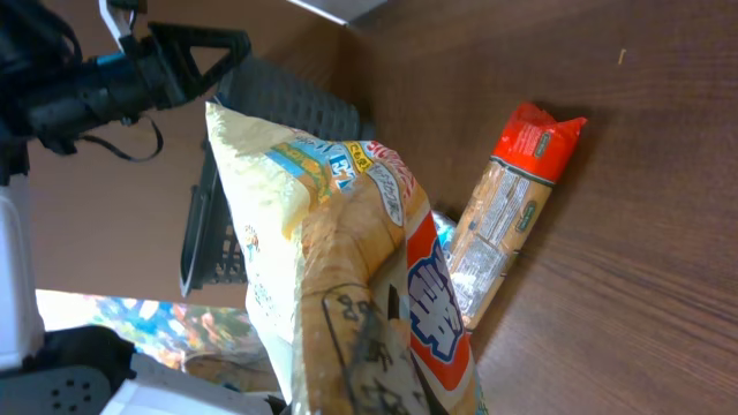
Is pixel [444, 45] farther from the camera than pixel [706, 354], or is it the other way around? pixel [444, 45]
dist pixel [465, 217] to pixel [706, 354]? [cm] 23.2 centimetres
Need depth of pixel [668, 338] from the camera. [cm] 27.3 centimetres
